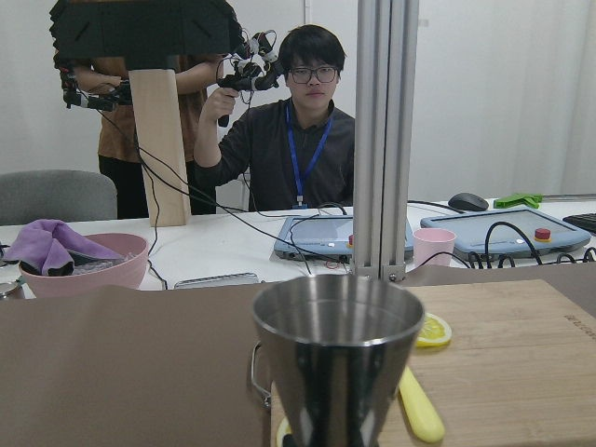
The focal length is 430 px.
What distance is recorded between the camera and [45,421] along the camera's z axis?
34.9cm

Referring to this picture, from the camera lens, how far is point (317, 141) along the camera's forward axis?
1316 millimetres

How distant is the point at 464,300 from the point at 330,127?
91.5 cm

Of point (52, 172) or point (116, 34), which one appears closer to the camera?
point (116, 34)

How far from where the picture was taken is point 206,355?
1.406 feet

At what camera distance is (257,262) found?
91.3 cm

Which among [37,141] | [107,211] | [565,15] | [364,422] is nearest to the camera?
[364,422]

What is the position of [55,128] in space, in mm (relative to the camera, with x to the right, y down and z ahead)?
(-1272, -508, 2262)

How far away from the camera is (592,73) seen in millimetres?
2047

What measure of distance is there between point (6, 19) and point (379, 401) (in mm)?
2649

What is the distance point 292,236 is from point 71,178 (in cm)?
71.0

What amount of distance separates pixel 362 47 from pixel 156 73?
2.382ft

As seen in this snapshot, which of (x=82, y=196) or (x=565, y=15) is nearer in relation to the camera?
(x=82, y=196)

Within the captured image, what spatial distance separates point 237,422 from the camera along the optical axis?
13.55 inches

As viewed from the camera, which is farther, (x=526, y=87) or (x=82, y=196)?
(x=526, y=87)

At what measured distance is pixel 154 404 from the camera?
365 millimetres

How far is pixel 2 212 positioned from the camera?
1.245 m

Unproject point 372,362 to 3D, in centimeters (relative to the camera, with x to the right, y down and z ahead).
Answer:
(1.7, 3.1, 9.8)

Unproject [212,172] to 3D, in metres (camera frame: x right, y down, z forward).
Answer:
(-0.266, -0.165, 1.343)

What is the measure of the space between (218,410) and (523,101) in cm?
262.3

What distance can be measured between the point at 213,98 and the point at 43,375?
930 mm

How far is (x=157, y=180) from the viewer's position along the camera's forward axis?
1.110m

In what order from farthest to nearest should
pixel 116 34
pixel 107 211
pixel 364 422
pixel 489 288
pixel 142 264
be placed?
pixel 107 211 > pixel 116 34 > pixel 142 264 > pixel 489 288 > pixel 364 422
